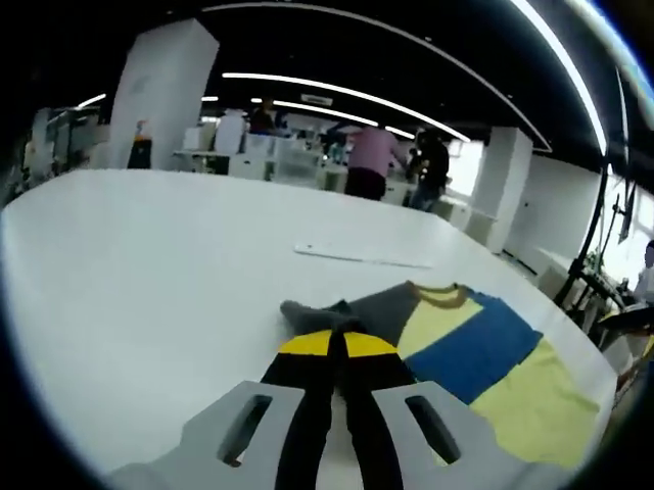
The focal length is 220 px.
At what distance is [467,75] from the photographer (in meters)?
2.192

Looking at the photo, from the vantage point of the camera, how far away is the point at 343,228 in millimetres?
542

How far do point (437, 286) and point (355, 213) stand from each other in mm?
389

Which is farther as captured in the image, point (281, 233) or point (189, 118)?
point (189, 118)

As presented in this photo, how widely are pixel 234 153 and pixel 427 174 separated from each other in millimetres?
2074

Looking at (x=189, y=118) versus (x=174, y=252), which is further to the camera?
(x=189, y=118)

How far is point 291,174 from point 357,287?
2036 millimetres

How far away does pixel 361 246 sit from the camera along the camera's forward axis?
0.460m

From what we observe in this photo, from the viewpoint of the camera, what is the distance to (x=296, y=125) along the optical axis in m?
5.700

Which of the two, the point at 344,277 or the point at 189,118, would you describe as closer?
the point at 344,277

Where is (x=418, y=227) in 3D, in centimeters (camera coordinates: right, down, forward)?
(29.4, -4.6, 74.0)

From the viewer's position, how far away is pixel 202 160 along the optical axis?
2.409 m

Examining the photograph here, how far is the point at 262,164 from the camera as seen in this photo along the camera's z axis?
2035 mm

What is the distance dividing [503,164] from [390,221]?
423.3 centimetres

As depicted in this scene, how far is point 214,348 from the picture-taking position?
0.525 feet

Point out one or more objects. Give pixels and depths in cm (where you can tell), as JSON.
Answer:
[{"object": "grey sleeve", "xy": [353, 311]}, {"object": "white desk", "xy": [153, 265], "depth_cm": 22.6}]

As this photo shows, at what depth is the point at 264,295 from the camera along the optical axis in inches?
9.88

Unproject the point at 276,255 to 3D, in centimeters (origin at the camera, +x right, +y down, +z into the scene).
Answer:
(-9.8, 2.6, 34.7)
